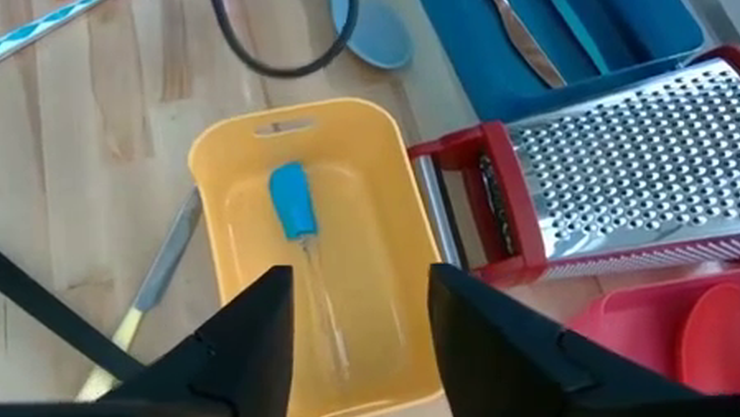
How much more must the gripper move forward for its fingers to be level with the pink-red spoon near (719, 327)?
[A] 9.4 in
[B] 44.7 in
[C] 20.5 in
[A]

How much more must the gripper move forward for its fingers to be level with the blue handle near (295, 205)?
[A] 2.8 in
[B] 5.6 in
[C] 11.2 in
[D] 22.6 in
[C]

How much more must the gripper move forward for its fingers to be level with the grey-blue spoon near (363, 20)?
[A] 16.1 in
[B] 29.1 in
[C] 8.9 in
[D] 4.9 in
[A]

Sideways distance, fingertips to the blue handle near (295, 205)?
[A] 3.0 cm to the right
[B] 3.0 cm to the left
[B]

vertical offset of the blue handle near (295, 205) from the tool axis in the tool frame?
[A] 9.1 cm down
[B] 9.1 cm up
[A]

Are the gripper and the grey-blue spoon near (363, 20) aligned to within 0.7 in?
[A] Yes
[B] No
[B]

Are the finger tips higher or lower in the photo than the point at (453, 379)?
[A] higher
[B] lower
[A]

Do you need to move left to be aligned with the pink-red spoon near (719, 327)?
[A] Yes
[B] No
[B]

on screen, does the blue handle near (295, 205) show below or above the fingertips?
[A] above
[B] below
[A]

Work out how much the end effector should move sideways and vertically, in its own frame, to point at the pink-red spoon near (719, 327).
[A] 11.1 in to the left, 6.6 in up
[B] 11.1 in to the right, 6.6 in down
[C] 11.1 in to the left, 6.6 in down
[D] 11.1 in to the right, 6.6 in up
[B]

